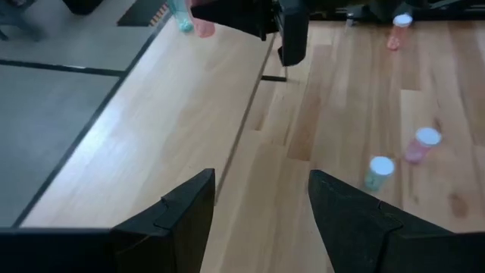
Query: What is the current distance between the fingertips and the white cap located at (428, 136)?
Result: About 301 mm straight-line.
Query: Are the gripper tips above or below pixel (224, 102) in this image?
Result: In the image, the gripper tips are below pixel (224, 102).
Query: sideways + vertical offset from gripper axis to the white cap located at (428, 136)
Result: The gripper should go 223 mm to the right and 48 mm down.
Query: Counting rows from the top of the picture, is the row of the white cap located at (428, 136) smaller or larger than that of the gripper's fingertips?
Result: The row number is smaller for the white cap located at (428, 136).
